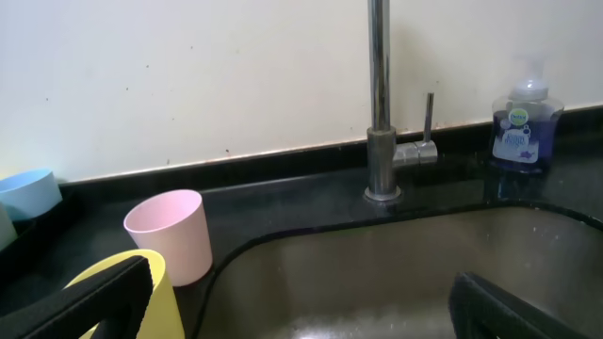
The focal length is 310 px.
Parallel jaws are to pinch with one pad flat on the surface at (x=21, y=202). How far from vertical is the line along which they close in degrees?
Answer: approx. 85°
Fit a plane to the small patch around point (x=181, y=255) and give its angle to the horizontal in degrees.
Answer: approx. 84°
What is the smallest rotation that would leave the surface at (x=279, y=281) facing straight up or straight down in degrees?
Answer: approx. 78°
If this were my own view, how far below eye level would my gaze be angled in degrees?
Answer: approx. 27°
